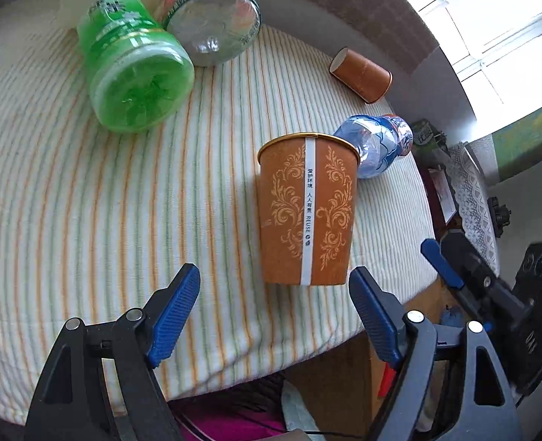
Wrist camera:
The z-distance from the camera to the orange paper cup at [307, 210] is 12.2 centimetres.
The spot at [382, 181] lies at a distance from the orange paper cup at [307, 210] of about 20.8 centimetres.
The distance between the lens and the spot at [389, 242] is 25.2 centimetres.
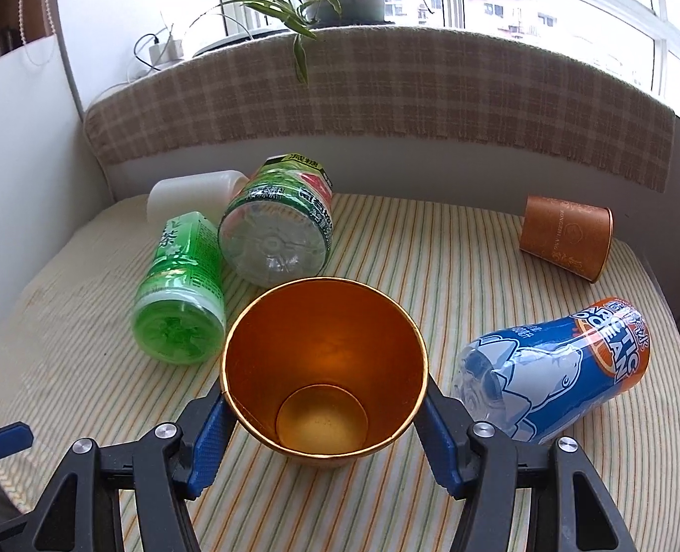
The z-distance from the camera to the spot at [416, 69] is 26.1 centimetres.
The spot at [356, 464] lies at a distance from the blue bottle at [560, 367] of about 11.4 centimetres.
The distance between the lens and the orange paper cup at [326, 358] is 14.3 centimetres.
